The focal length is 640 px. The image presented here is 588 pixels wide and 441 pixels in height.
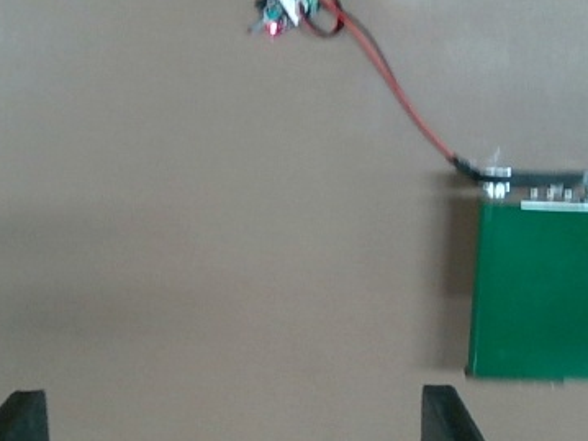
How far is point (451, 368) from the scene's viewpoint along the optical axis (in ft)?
2.043

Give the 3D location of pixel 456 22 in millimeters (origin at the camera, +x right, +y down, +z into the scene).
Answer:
(147, -180, 566)

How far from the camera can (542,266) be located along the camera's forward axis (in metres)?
0.537

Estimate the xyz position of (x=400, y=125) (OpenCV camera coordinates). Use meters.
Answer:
(0.097, -0.088, 0.580)

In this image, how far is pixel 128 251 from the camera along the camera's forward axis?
23.19 inches

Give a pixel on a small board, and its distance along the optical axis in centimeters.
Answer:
[290, 10], 54.7 centimeters

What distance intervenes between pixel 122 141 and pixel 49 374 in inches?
9.10

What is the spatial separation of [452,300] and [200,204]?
0.254 metres

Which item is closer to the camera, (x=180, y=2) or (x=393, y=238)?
(x=180, y=2)

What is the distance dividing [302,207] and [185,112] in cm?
13.7

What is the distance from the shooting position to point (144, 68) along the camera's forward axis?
56.0cm

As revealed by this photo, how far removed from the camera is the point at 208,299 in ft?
1.970

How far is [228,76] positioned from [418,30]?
0.582 ft

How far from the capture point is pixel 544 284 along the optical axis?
21.24 inches

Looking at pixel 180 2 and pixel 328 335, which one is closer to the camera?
pixel 180 2

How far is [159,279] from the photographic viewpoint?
595 mm

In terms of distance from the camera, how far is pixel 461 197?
0.594 meters
